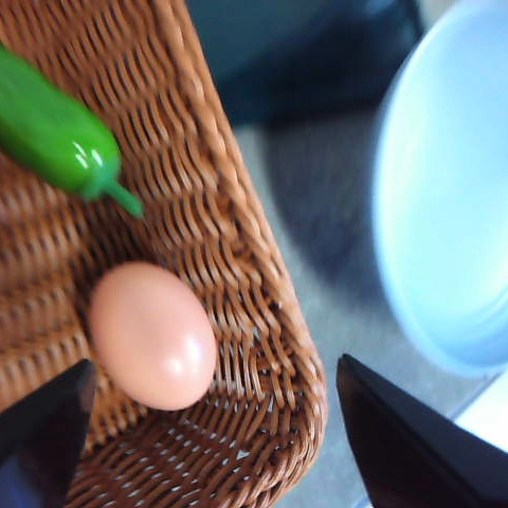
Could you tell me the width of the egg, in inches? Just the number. 2.4
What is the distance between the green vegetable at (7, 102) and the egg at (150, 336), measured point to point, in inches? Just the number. 3.8
